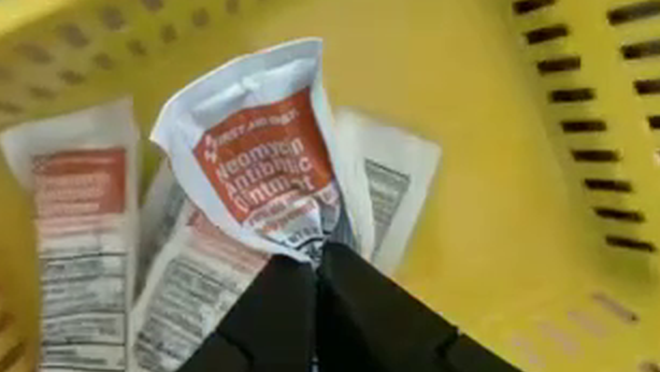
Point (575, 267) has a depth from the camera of 16.8 cm.
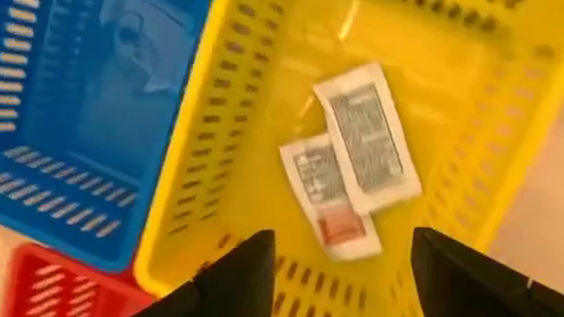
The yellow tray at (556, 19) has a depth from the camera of 12.5 cm.
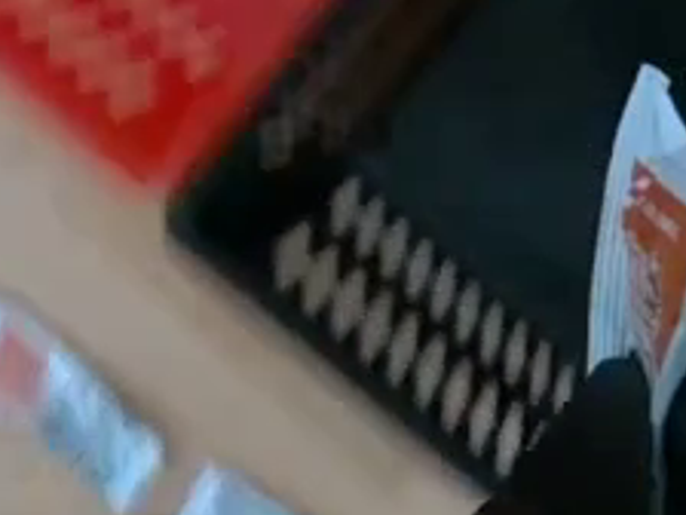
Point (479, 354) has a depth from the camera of 20.5 cm.
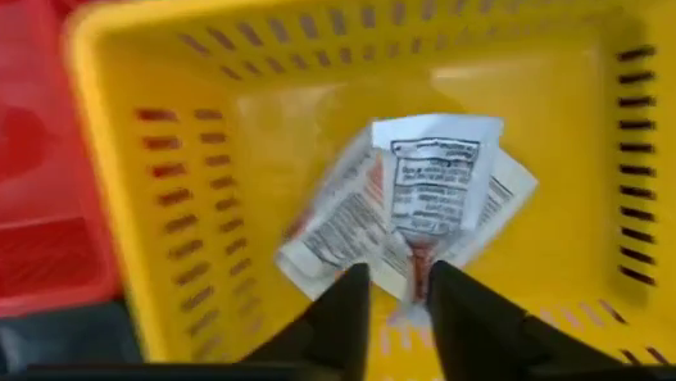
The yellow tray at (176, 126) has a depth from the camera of 11.3 cm.
